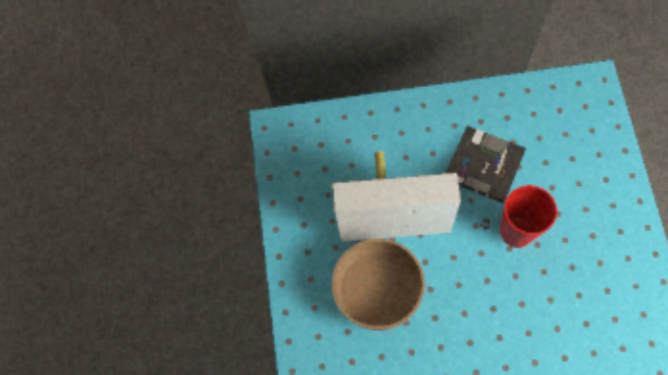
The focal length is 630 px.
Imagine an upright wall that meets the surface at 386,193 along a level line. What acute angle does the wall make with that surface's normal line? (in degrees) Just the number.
0
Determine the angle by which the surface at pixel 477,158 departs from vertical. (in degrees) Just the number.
82
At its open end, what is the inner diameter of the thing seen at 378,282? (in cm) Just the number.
13
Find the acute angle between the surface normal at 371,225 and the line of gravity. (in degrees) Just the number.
90
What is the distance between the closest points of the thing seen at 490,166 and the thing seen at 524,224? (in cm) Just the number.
2
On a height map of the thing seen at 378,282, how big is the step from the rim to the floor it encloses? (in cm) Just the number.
5
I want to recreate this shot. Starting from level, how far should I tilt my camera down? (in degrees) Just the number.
67
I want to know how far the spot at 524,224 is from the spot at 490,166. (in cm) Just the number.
11
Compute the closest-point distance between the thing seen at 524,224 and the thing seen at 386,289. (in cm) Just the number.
14
